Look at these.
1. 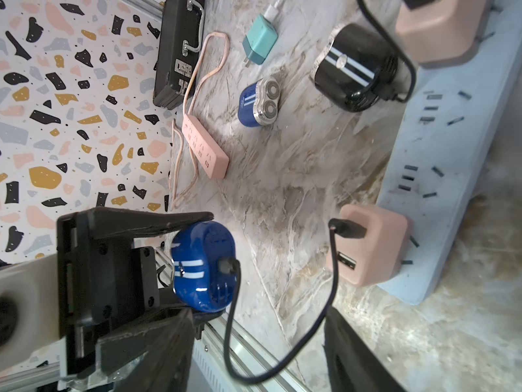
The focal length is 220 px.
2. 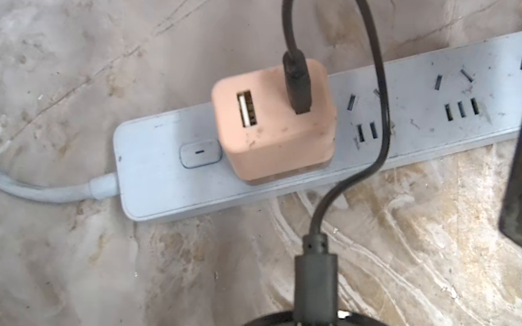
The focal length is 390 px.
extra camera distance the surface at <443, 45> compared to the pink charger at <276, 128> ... 7.7 cm.
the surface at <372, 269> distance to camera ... 18.4 cm.
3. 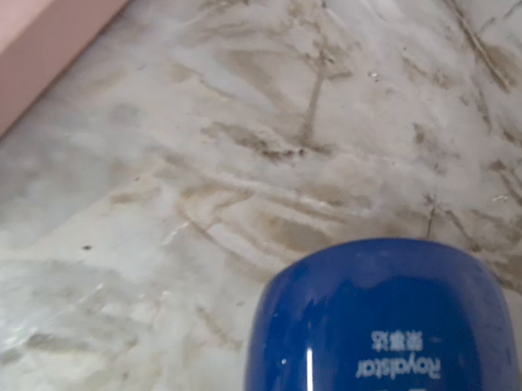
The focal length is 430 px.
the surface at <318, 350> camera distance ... 7.2 cm.
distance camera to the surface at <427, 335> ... 6.8 cm.
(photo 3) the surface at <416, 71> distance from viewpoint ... 15.2 cm.
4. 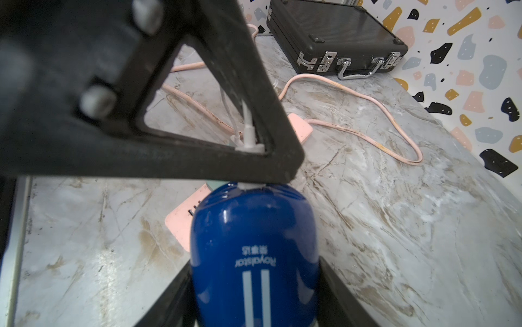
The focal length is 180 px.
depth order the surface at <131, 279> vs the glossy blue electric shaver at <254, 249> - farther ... The surface at <131, 279>.
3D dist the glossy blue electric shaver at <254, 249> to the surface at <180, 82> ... 31.6 cm.
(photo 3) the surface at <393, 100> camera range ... 15.1 cm.
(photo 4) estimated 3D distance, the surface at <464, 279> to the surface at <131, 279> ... 39.9 cm.
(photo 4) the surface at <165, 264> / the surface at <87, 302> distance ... 6.3 cm.
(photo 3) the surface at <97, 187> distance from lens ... 15.1 cm.
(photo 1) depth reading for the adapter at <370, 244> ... 11.5 cm.
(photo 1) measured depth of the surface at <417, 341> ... 15.5 cm.
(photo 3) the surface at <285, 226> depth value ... 14.7 cm.
